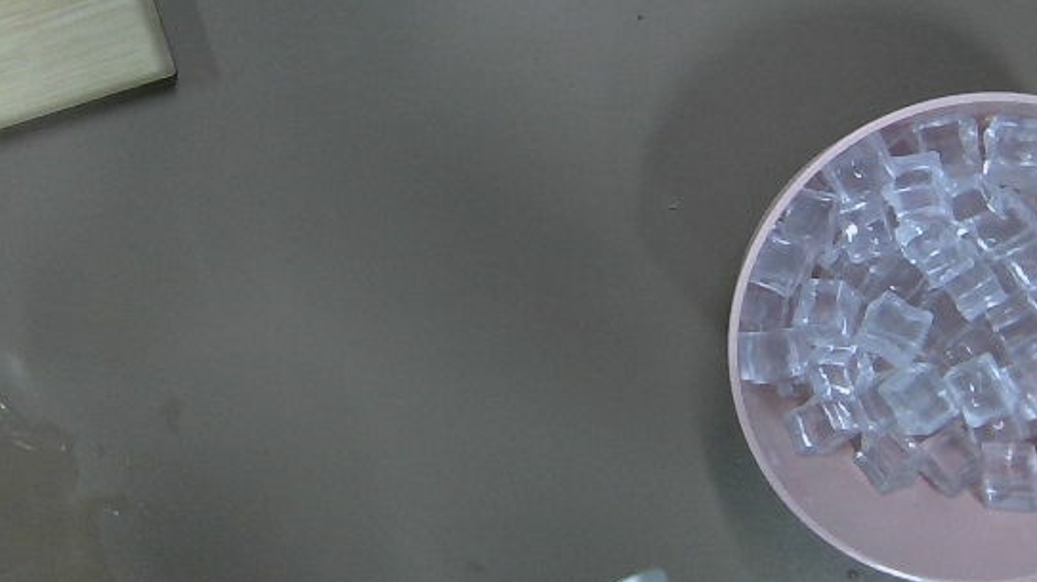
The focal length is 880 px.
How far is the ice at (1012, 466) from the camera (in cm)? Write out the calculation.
True span ≈ 2.9 cm
Edges: (1012, 443), (1012, 510)
Span in the image = 510 - 443 = 67 px
Distance from the camera = focal length × true span / span in the image = 880 × 2.9 / 67 = 38.1 cm
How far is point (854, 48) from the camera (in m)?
0.427
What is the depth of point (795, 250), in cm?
35.8
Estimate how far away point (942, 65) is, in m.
0.427
